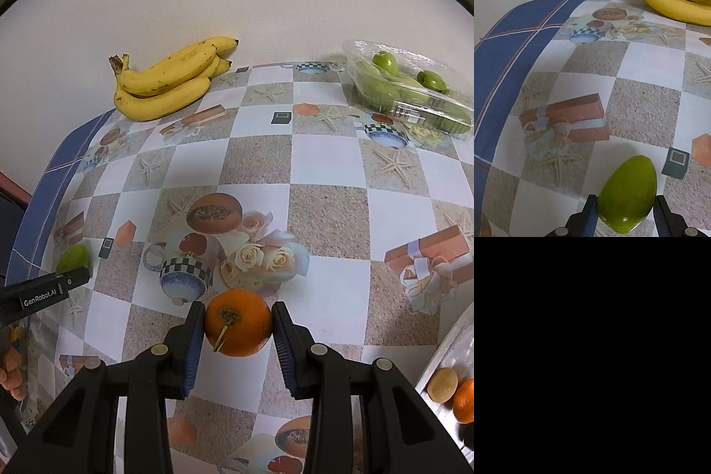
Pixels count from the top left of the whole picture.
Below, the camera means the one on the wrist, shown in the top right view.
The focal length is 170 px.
Which object has the greater depth, the checked tablecloth at (649, 102) or pixel (493, 99)?
Answer:
pixel (493, 99)
Give me the depth of the green oval fruit at (628, 195). Give it in centimetres. Digits only.
Answer:
9.4
Can you tell how far pixel (514, 170) is from the camera, in centimetres? Digits only.
Answer:
16.1
Looking at this photo, is pixel (564, 232) or pixel (639, 202) farther from where the picture was taken?
Answer:
pixel (639, 202)
Estimate depth: pixel (593, 57). Give it in centimetres. Digits only.
Answer:
19.7
Checking: how far is the green oval fruit at (628, 195) from the checked tablecloth at (649, 102), in centimetres? Digits only.
Answer:
9.3
How much distance lies between pixel (645, 55) and pixel (493, 99), point to point, in centimetres? Digits only.
Answer:
20.6
camera to pixel (641, 36) distance pls
Give it in centimetres. Digits only.
Answer:
20.0
